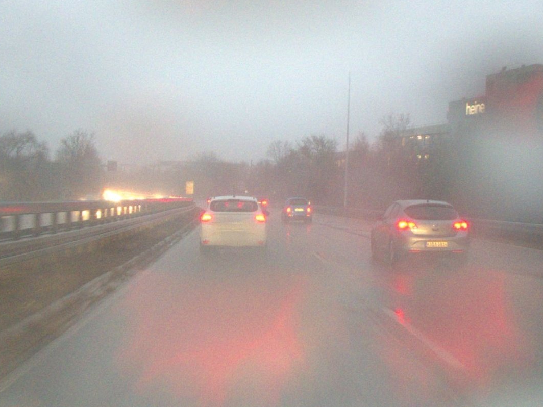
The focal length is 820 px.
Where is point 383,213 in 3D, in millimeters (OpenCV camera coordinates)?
(2457, 207, 18057)

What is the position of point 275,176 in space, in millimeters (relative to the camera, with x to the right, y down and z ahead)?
(93, -618, 19917)

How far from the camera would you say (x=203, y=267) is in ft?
64.5

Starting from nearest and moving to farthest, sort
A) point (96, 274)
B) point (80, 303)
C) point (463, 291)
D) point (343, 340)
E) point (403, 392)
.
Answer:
1. point (403, 392)
2. point (343, 340)
3. point (80, 303)
4. point (96, 274)
5. point (463, 291)

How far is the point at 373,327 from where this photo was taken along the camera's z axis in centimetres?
990

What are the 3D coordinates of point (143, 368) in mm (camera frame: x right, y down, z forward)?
(-1167, 1439, 7554)

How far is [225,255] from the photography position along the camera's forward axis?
778 inches

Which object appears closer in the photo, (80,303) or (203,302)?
(80,303)

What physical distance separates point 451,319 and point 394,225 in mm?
2265

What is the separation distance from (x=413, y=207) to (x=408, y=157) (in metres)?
1.05

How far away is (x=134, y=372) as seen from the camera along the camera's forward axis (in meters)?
7.21

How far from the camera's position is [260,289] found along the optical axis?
19.7 m

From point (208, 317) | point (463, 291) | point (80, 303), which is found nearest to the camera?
point (80, 303)

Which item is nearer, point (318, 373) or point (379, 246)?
point (318, 373)

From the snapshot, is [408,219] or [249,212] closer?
[408,219]

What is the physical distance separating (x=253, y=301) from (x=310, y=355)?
37.9 ft

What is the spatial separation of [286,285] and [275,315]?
0.73 metres

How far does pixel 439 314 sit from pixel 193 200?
6.23 metres

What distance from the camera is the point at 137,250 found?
71.5 feet

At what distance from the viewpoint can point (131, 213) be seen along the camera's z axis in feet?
87.2

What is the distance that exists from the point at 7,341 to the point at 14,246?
127 inches

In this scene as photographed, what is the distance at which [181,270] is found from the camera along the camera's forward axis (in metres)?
19.5

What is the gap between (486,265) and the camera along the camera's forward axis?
17.7m
